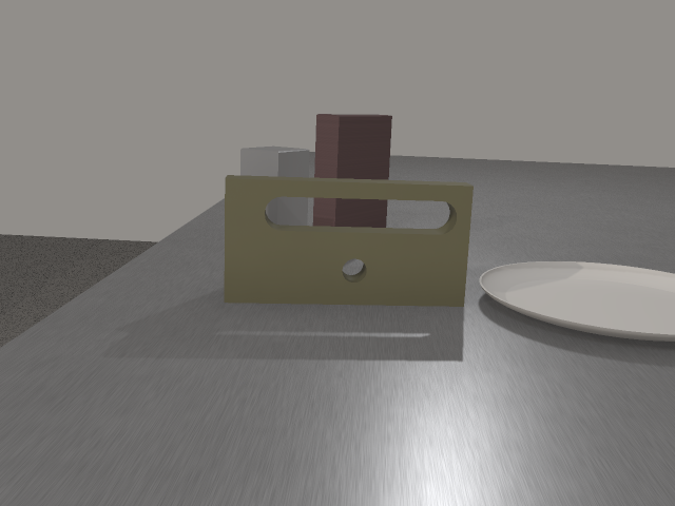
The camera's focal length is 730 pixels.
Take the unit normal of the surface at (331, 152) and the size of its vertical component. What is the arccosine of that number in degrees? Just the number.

90

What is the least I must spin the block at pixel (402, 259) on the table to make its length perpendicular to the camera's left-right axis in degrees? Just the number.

85

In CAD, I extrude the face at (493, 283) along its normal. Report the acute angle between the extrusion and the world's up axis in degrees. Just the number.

27

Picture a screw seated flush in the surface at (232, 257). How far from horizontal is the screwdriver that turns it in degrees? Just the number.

0

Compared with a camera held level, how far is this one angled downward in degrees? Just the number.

12

